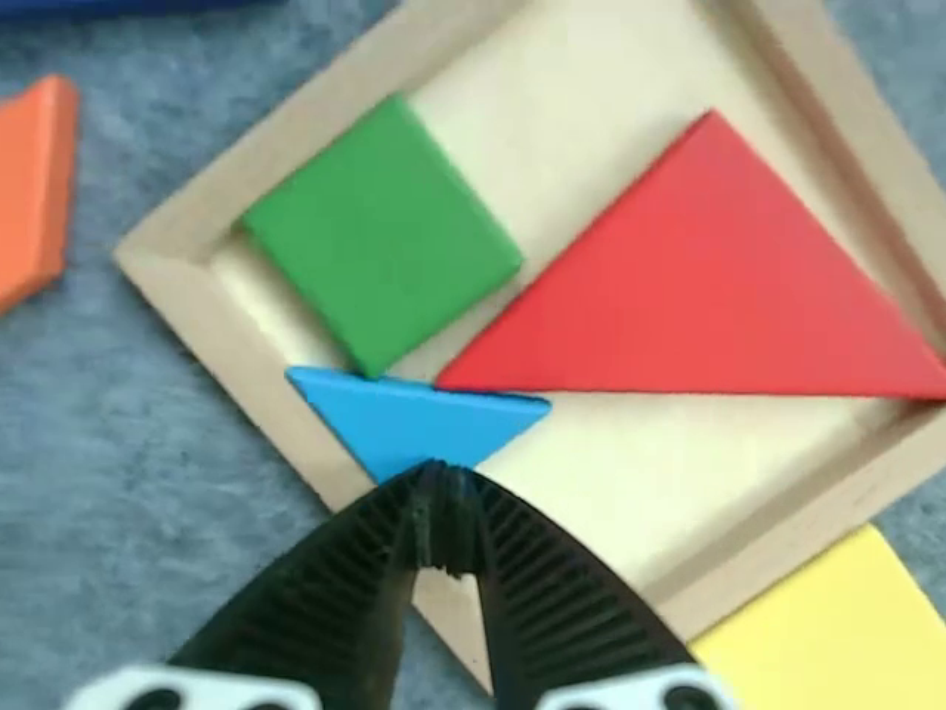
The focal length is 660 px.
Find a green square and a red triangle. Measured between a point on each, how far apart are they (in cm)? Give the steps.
Green square: at (379, 232), depth ~ 11.5 cm
Red triangle: at (707, 284), depth ~ 11.6 cm
Difference in the image plane ~ 5.8 cm
Depth difference = 11.6 - 11.5 = 0.1 cm
Total distance = sqrt(difference in the image plane**2 + depth difference**2) = sqrt(5.8**2 + 0.1**2) = 5.8 cm
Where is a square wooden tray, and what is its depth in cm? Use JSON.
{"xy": [550, 99], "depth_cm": 11.8}
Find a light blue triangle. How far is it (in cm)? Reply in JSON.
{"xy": [395, 425], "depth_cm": 12.2}
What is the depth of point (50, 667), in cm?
13.5
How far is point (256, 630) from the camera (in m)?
0.082
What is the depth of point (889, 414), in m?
0.128
